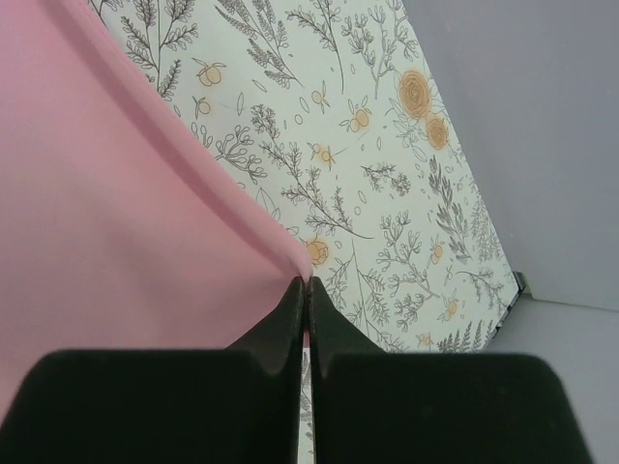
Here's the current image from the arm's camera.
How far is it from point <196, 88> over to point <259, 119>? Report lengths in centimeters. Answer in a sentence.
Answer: The distance separating point <196, 88> and point <259, 119> is roughly 4.1 centimetres.
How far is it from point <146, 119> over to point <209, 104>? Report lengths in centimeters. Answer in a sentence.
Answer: The distance separating point <146, 119> and point <209, 104> is roughly 3.8 centimetres.
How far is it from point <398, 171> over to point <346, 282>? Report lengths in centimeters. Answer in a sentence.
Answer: The distance separating point <398, 171> and point <346, 282> is roughly 10.2 centimetres.
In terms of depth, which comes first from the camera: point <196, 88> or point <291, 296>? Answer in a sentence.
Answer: Of point <196, 88> and point <291, 296>, the lower depth value goes to point <291, 296>.
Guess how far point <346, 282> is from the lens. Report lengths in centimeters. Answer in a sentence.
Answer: The scene depth at point <346, 282> is 28.0 centimetres.
